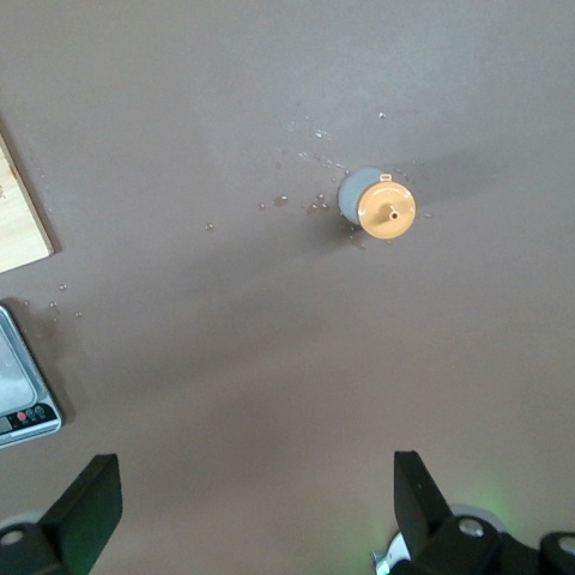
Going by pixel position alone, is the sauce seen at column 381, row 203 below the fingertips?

no

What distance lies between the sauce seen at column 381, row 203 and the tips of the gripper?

31.2 centimetres

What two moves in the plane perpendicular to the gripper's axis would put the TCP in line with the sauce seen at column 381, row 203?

right by 9.8 centimetres, up by 10.8 centimetres

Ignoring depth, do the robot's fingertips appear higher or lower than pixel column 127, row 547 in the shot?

higher

